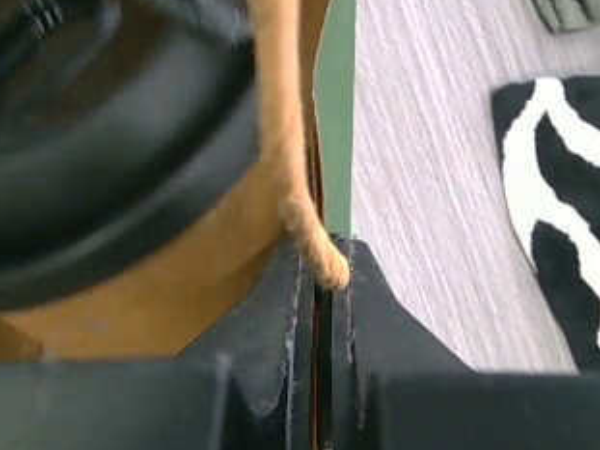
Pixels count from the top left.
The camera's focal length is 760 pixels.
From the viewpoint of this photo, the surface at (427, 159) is 47.8 cm away.
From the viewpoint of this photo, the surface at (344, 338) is 9.1 cm away.
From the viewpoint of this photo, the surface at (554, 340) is 49.9 cm away.
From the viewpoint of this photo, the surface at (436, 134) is 48.3 cm away.
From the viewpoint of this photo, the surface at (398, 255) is 46.1 cm away.
